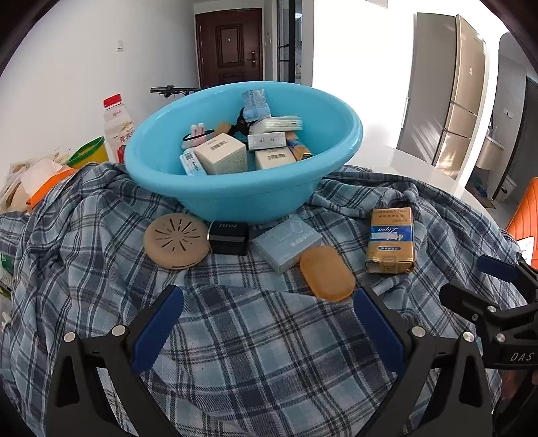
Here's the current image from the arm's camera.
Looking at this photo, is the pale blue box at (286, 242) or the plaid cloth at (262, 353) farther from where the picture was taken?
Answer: the pale blue box
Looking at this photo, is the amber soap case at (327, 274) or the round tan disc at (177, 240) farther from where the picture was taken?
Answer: the round tan disc
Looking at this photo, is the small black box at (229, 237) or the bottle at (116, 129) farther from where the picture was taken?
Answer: the bottle
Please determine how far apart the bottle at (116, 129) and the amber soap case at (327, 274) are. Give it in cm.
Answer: 43.6 cm
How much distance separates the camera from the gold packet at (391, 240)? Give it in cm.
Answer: 19.3 cm
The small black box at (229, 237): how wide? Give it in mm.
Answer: 44 mm
